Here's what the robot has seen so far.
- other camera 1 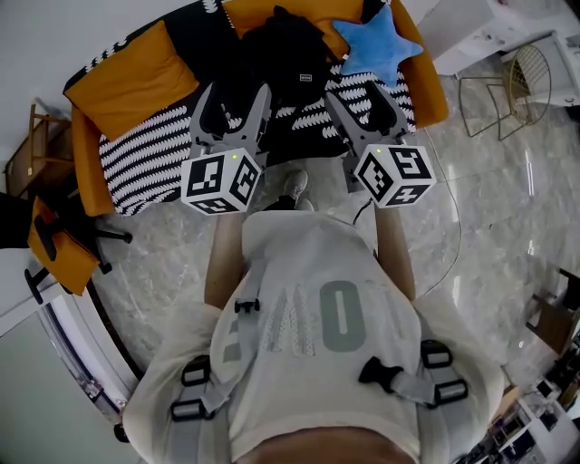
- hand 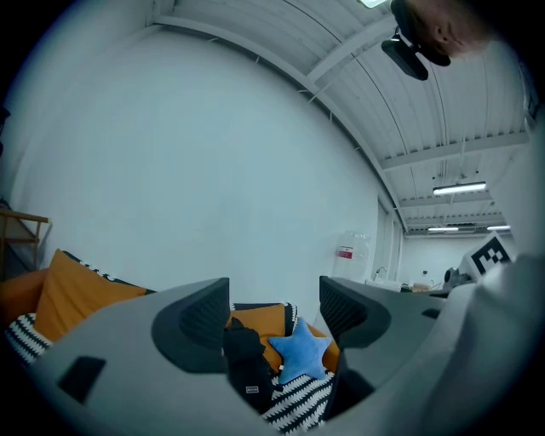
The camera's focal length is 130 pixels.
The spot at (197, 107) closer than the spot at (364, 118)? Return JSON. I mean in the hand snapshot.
{"estimate": true}
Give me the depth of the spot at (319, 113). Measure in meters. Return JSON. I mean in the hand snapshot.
{"estimate_m": 1.272}
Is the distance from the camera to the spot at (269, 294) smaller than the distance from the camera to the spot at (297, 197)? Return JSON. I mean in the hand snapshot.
{"estimate": true}
